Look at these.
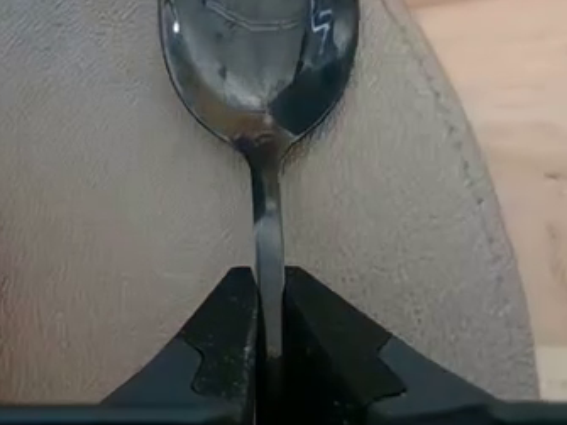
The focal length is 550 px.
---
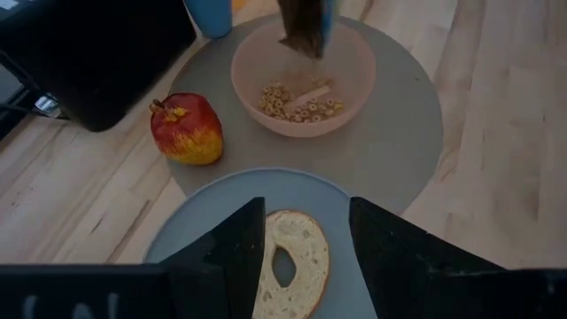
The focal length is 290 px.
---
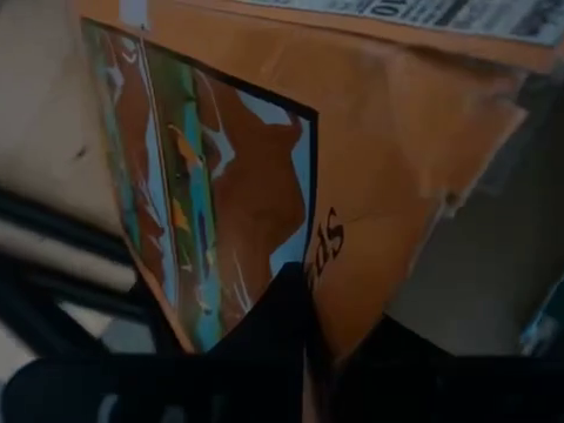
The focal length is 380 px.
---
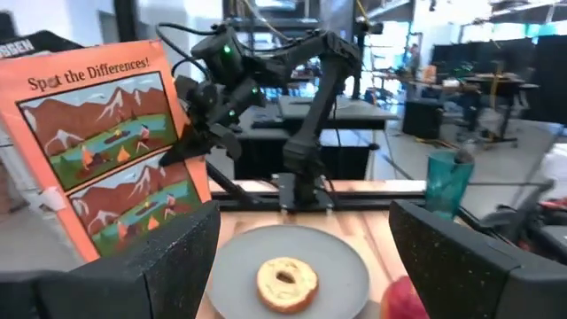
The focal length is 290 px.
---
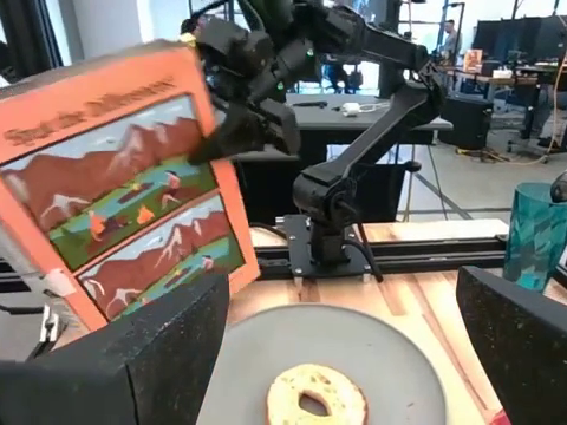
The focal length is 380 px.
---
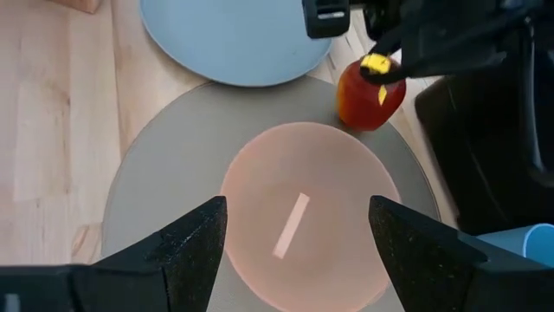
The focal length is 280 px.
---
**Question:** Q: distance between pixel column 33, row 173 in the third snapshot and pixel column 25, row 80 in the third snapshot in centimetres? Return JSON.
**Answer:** {"result_cm": 7.5}

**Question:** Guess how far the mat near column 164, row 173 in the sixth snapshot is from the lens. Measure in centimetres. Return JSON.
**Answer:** {"result_cm": 29.6}

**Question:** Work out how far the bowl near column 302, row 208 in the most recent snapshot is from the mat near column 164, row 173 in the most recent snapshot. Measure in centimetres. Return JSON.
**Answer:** {"result_cm": 15.3}

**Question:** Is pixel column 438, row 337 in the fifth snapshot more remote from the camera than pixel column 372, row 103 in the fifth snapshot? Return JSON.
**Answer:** {"result": false}

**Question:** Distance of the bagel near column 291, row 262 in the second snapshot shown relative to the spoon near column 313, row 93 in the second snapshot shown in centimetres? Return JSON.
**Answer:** {"result_cm": 23.1}

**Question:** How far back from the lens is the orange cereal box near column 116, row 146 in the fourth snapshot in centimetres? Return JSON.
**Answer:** {"result_cm": 34.6}

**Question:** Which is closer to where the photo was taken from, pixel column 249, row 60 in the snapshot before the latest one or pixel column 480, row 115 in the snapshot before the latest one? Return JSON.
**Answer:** {"result": "pixel column 249, row 60 in the snapshot before the latest one"}

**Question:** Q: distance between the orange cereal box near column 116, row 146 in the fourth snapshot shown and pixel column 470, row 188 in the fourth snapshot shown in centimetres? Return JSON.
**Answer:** {"result_cm": 334.5}

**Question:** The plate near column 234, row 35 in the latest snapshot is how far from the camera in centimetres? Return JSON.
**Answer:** {"result_cm": 37.8}

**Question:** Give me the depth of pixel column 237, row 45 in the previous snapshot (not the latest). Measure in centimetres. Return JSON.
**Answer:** {"result_cm": 38.2}

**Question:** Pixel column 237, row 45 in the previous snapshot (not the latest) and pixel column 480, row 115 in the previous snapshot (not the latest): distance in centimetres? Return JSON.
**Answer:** {"result_cm": 460.2}

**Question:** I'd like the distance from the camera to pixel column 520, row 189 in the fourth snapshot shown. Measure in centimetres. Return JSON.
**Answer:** {"result_cm": 289.1}

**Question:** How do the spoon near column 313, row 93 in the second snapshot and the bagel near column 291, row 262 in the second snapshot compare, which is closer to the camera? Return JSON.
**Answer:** {"result": "bagel"}

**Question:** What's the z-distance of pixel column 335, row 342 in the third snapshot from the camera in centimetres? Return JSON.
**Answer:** {"result_cm": 6.9}

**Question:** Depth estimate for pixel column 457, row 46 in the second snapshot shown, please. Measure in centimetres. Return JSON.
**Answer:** {"result_cm": 45.9}

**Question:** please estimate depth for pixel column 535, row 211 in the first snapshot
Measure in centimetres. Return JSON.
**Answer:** {"result_cm": 12.6}

